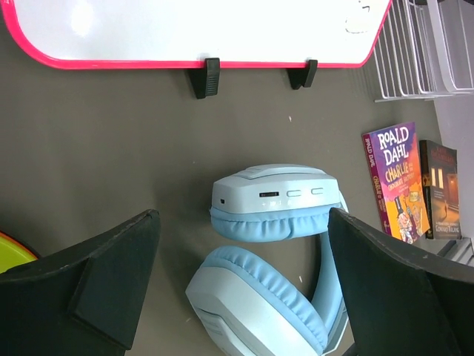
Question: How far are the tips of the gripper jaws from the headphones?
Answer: 68mm

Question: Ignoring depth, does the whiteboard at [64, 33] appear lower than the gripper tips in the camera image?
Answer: no

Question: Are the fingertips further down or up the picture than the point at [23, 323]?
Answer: up

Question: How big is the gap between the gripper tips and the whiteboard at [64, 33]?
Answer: 149mm

